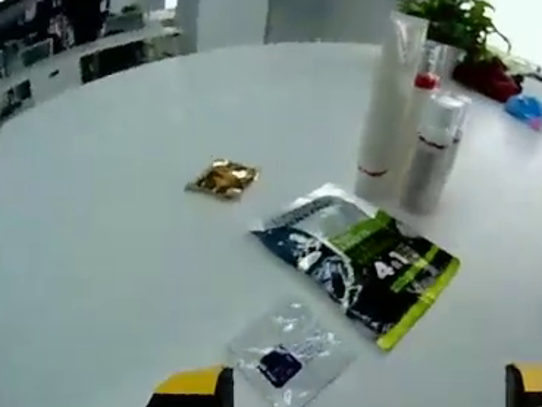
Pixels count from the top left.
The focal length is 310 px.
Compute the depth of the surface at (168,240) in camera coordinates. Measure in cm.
26.5
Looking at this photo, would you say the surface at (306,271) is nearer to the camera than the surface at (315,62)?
Yes.
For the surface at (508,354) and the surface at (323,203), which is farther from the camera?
surface at (323,203)
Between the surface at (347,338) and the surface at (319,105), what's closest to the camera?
surface at (347,338)
